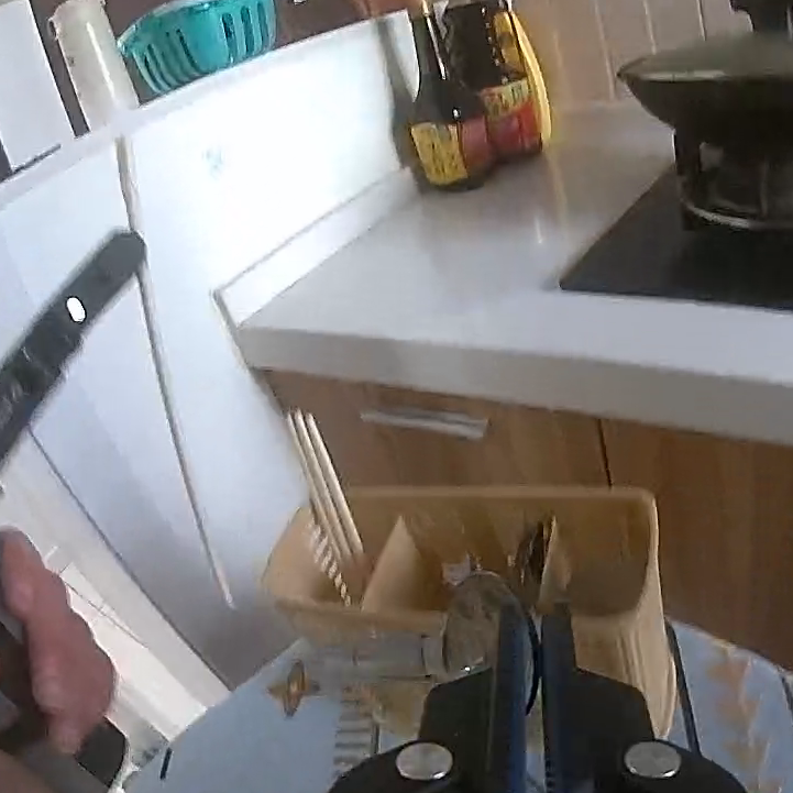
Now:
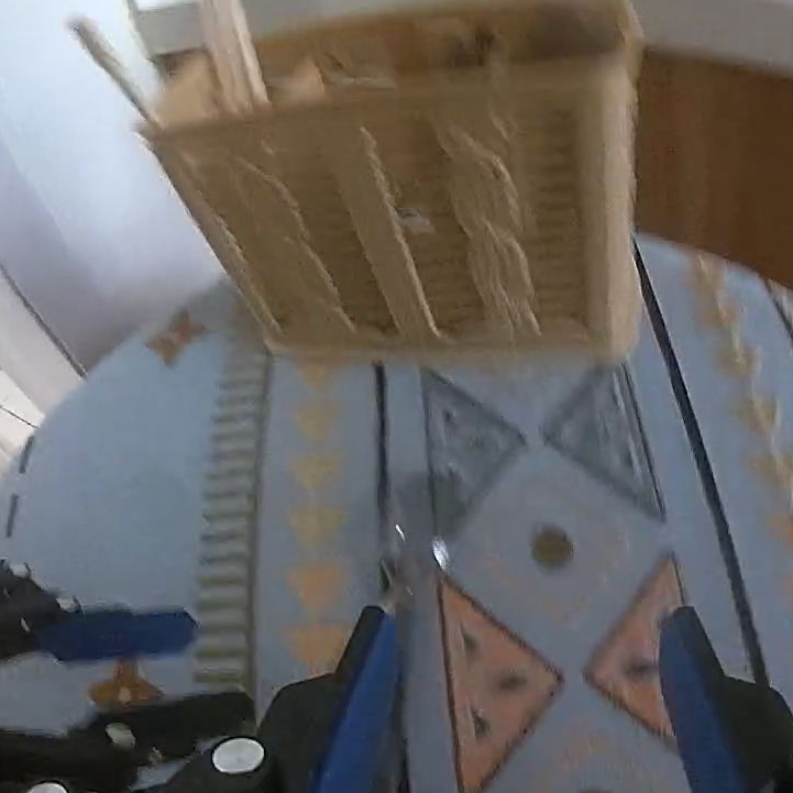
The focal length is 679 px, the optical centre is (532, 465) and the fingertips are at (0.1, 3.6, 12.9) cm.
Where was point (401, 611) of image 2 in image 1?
out of view
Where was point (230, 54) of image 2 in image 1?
[330, 509]
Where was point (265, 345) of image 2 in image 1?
[373, 718]
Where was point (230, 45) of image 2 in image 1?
[330, 503]
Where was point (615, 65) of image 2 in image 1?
[648, 589]
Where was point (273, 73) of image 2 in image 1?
[369, 539]
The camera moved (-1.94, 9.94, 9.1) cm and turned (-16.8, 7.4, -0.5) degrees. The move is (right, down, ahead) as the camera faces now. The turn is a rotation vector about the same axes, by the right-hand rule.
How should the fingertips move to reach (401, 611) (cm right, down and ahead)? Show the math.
Same point in image 1: out of view, so can't triangulate
Estimated depth ≈ 25.3 cm
Right of the camera ≈ -5.0 cm
Down from the camera ≈ 5.6 cm
From the fingertips = (right, down, depth) − fingertips = (-5.0, 5.6, 25.3) − (0.1, 3.6, 12.9) = (-5.1, 2.0, 12.4) cm
Is that point where the fingertips would close? no
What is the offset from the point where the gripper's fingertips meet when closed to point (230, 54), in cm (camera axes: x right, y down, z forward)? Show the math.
Same point in image 1: (330, 509)
Lens distortion: too large to triangulate
Estimated depth ≈ 22.8 cm
Right of the camera ≈ -12.8 cm
Down from the camera ≈ -17.5 cm
From the fingertips = (right, down, depth) − fingertips = (-12.8, -17.5, 22.8) − (0.1, 3.6, 12.9) = (-12.9, -21.1, 9.9) cm
Is that point where the fingertips would close? no
